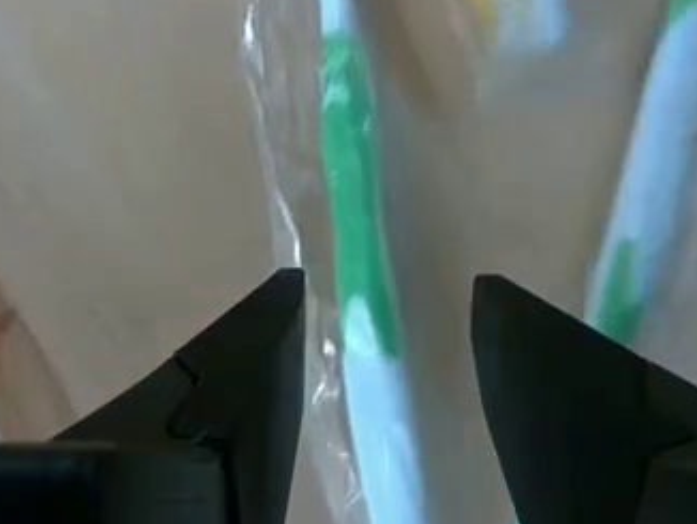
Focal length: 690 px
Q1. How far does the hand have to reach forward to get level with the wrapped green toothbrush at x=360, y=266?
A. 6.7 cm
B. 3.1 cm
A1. B.

